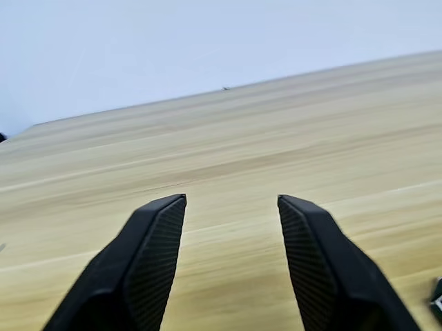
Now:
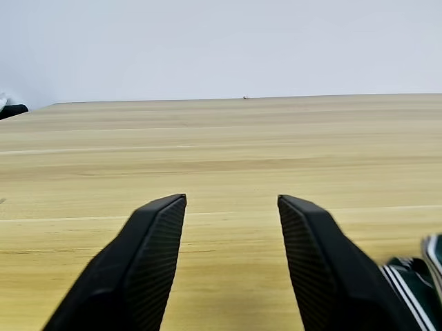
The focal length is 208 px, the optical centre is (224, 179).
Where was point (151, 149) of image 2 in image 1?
[142, 163]
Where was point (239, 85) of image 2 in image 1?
[219, 77]
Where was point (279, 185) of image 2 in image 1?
[278, 183]
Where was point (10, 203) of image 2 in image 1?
[11, 248]
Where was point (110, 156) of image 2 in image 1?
[102, 177]
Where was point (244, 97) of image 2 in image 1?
[224, 88]
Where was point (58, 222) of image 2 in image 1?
[65, 261]
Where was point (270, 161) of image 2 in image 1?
[264, 158]
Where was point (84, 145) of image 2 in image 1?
[73, 169]
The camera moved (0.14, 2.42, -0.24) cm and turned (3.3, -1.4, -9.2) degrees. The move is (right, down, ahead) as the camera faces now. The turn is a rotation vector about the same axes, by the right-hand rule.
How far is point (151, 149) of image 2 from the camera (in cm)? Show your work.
Same point in image 1: (142, 163)
Lens distortion: small
Without the rotation = (142, 163) rotated by (-3.3, 1.4, 9.2) degrees = (151, 163)
Disparity in y = 163 - 149 = 14 px
Pixels from centre = 163 - 179 = -16 px
Depth = (focal length × move down - pixels from centre × move ahead) / disparity = (208 × 2.42 - (-16) × (-0.24)) / 14 = (503.36 - 3.84) / 14 = 499.52 / 14 = 35.7 cm
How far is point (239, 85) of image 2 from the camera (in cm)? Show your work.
Same point in image 1: (219, 77)
Lens distortion: small
Without the rotation = (219, 77) rotated by (-3.3, 1.4, 9.2) degrees = (239, 92)
Disparity in y = 92 - 85 = 7 px, too small to triangulate
Estimated depth ≈ 67.4 cm
